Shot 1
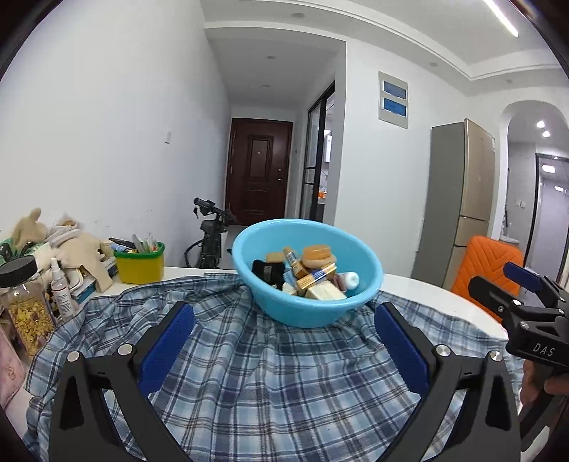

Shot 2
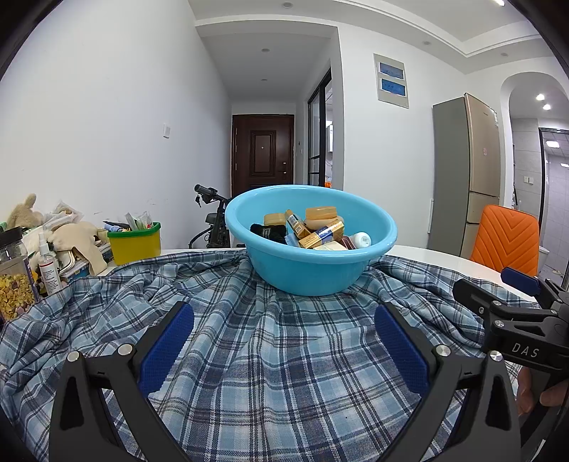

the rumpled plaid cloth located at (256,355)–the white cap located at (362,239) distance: 0.9 feet.
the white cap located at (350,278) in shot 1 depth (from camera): 1.5 feet.
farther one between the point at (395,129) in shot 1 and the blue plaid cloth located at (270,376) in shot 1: The point at (395,129) in shot 1.
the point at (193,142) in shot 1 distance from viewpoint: 5.8 feet.
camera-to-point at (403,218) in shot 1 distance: 5.9 feet.
